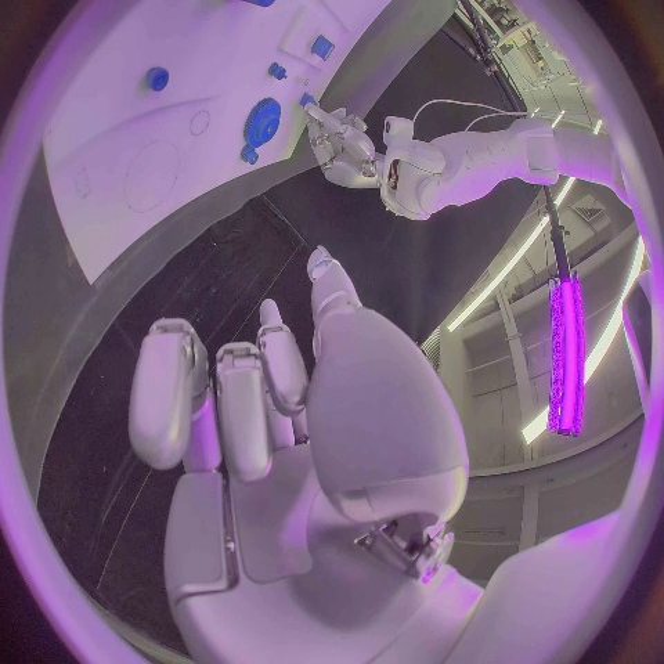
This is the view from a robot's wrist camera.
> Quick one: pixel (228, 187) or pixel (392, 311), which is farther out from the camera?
pixel (392, 311)
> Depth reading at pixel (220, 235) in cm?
approximately 71.9 centimetres
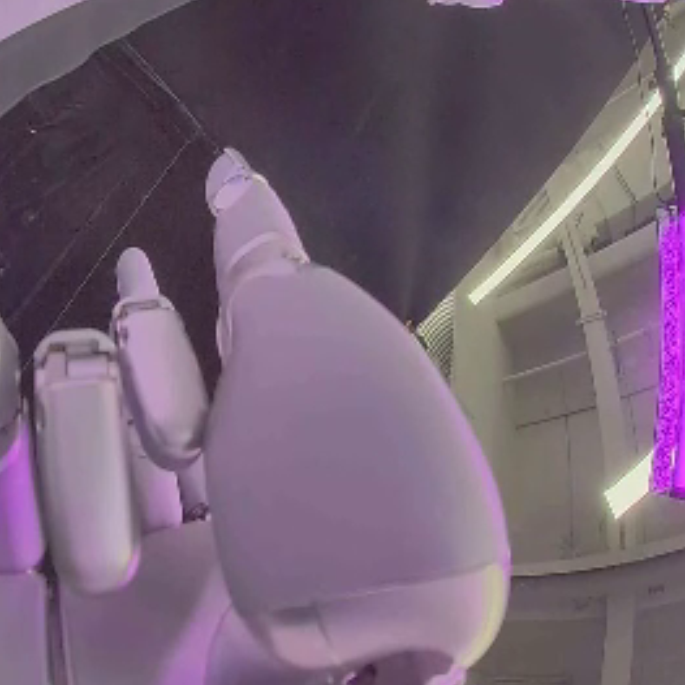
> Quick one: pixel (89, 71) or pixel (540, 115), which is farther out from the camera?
pixel (540, 115)
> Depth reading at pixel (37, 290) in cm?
approximately 52.7 centimetres
